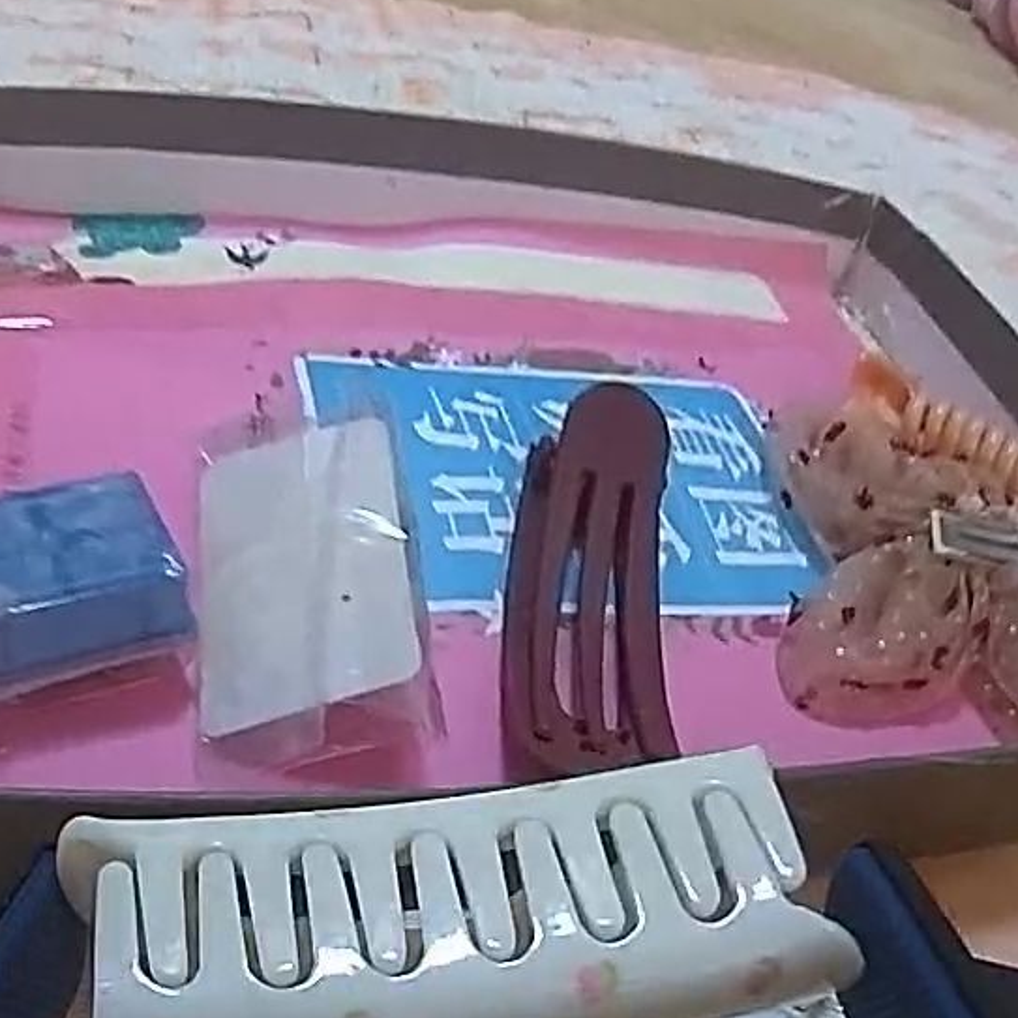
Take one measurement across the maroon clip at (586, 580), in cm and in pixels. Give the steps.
True size: about 3.2 cm
Opposite edges: (504, 583), (658, 579)
Apparent size = sqrt((658 - 504)^2 + (583 - 579)^2) = 154 px
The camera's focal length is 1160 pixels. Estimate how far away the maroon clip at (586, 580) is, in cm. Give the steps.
Distance from the camera = focal length * true size / apparent size = 1160 * 3.2 / 154 = 24.1 cm
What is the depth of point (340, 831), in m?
0.106
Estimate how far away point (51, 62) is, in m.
0.384
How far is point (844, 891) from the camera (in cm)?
10.7
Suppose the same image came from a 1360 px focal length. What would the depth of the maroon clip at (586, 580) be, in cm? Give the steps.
Distance from the camera = focal length * true size / apparent size = 1360 * 3.2 / 154 = 28.3 cm
